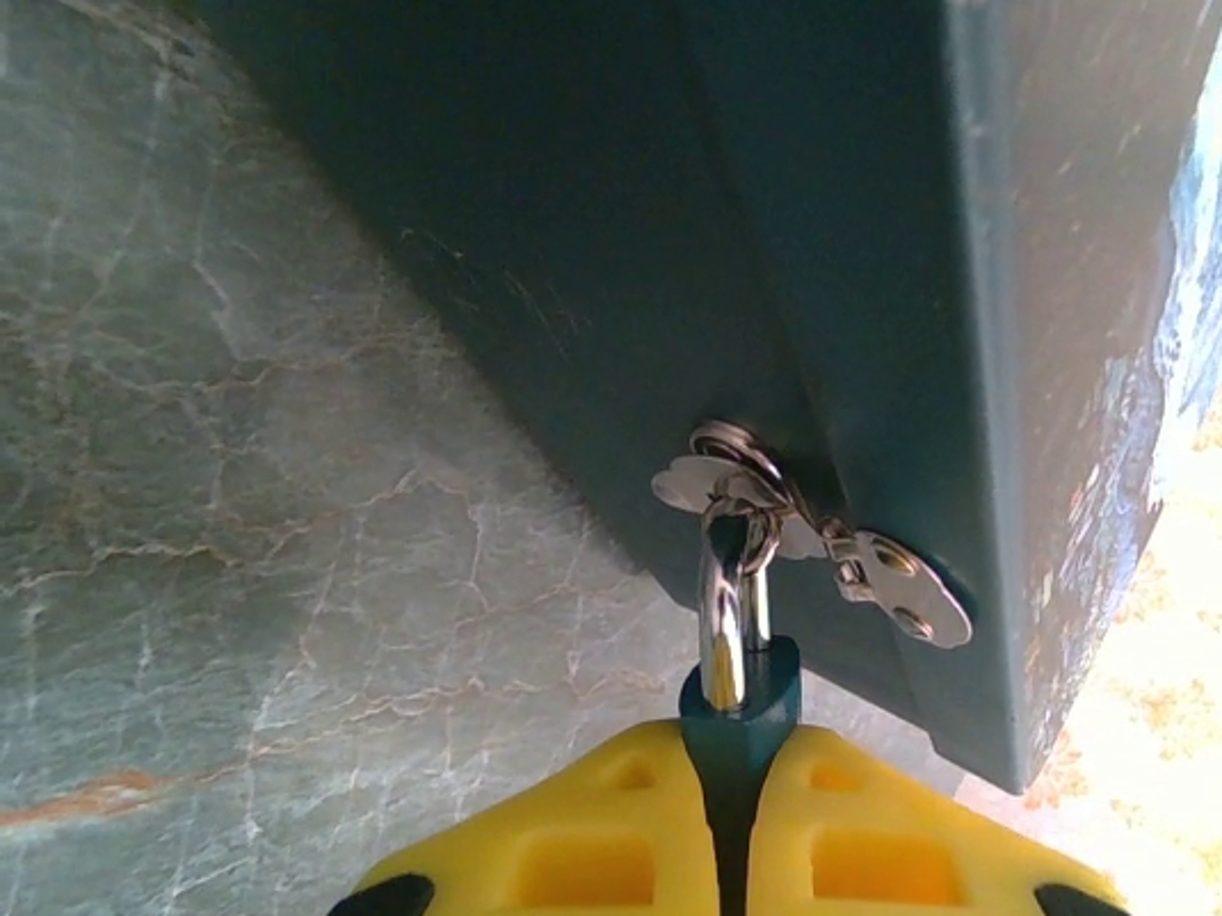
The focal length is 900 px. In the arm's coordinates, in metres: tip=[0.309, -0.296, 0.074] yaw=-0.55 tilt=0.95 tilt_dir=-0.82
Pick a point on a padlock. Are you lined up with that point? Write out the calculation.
Padlock: pixel (748, 729)
Where the gripper would land if lowered vertically: (375, 544)
Gap right in the picture ≈ -0.001 m
Gap up in the picture ≈ 0.013 m (measured parallel to the ground, though from here the point appears below the landing spot)
Picture right, in the arm's axes = (cos(yaw), sin(yaw)) = (cos(-0.55), sin(-0.55)) = (0.853, -0.523)
Picture up, in the arm's axes = (-sin(yaw), cos(yaw)) = (0.523, 0.853)
Move = gap right * picture right + gap up * picture up = -0.001 * (0.853, -0.523) + 0.013 * (0.523, 0.853) = (0.006, 0.012) m
New position = tip + move = (0.309, -0.296) + (0.006, 0.012) = (0.315, -0.284) m
Distance to move = sqrt(0.006^2 + 0.012^2) = 0.013 m
Lined up (within 0.02 m)? 0.013 < 0.02, so yes
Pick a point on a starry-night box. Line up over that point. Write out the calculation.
Starry-night box: pixel (914, 174)
Where the gripper would land if lowered vertically: (375, 544)
Gap right in the picture ≈ 0.004 m
Gap up in the picture ≈ 0.066 m
Picture right, in the arm's axes = (cos(yaw), sin(yaw)) = (cos(-0.55), sin(-0.55)) = (0.853, -0.523)
Picture up, in the arm's axes = (-sin(yaw), cos(yaw)) = (0.523, 0.853)
Move = gap right * picture right + gap up * picture up = 0.004 * (0.853, -0.523) + 0.066 * (0.523, 0.853) = (0.038, 0.054) m
New position = tip + move = (0.309, -0.296) + (0.038, 0.054) = (0.347, -0.242) m
Distance to move = sqrt(0.038^2 + 0.054^2) = 0.066 m
Already lined up (within 0.02 m)? 0.066 >= 0.02, so no
